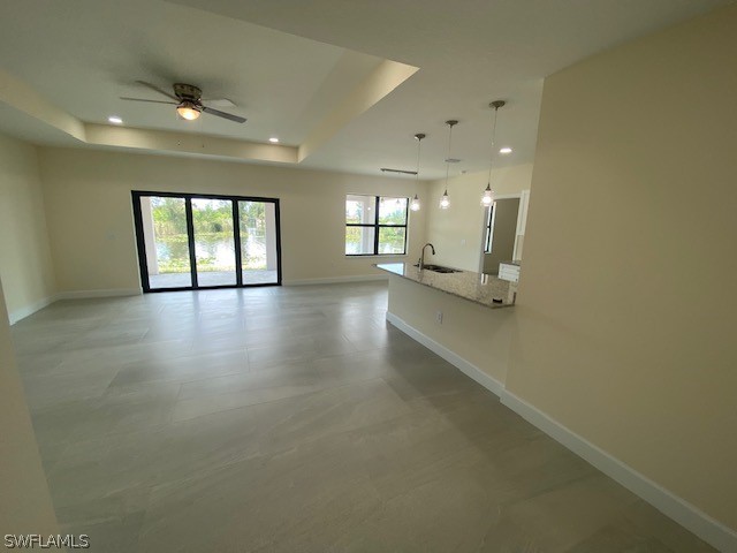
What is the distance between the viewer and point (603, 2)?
1403 millimetres

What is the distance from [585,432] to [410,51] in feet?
9.23

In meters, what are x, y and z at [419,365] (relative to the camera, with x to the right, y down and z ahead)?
(0.57, 0.99, 3.23)

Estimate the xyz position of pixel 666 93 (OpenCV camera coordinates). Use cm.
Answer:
(158, -97, 155)

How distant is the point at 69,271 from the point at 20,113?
307 cm

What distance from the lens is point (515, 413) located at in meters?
2.46

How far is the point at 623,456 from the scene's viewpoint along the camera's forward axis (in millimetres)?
1819

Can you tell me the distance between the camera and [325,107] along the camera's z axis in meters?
3.76

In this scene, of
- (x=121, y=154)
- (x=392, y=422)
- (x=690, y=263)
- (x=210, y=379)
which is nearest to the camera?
(x=690, y=263)

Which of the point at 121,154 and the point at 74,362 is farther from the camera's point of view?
the point at 121,154

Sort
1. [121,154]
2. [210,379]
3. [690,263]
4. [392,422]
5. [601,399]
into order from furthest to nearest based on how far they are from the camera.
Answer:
[121,154] → [210,379] → [392,422] → [601,399] → [690,263]

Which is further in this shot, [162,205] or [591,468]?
[162,205]

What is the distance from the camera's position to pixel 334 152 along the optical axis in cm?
484

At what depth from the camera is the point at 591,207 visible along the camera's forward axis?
190 cm

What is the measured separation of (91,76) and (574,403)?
5290 millimetres

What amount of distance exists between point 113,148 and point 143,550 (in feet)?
19.4

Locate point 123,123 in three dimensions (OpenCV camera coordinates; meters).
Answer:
(-3.84, -2.40, 4.58)

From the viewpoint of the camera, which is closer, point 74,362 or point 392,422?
point 392,422

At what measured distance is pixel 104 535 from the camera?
4.66 ft

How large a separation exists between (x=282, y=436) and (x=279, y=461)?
228mm

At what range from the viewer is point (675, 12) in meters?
1.43

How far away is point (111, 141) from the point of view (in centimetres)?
473

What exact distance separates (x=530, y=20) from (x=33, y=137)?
642 centimetres
